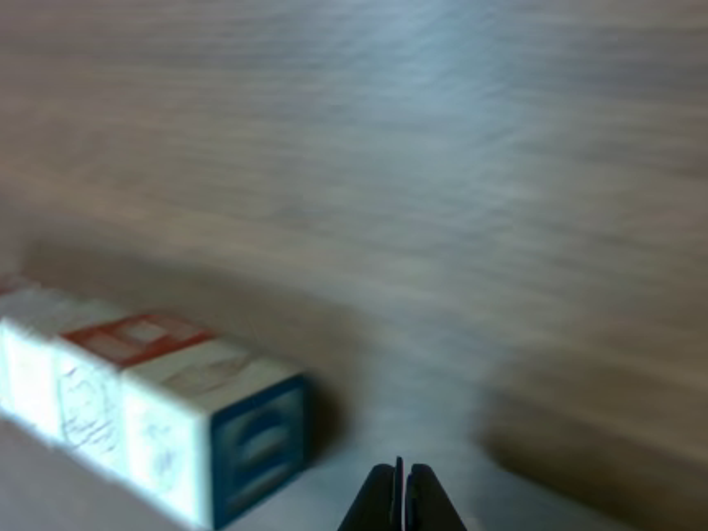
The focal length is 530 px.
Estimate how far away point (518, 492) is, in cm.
10.1
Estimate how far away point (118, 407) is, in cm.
11.8
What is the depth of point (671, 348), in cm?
8.1
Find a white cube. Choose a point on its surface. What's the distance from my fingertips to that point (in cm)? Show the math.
Where the fingertips would meet: pixel (402, 488), depth ≈ 9.5 cm
White cube: pixel (213, 395), depth ≈ 11.1 cm
Forward = object depth - fingertip depth = 11.1 - 9.5 = 1.6 cm
Right of the fingertips ≈ -3.9 cm
Down from the fingertips ≈ -1.3 cm
Straight-line distance = sqrt(forward^2 + right^2 + down^2) = sqrt(1.6^2 + (-3.9)^2 + (-1.3)^2) = 4.4 cm
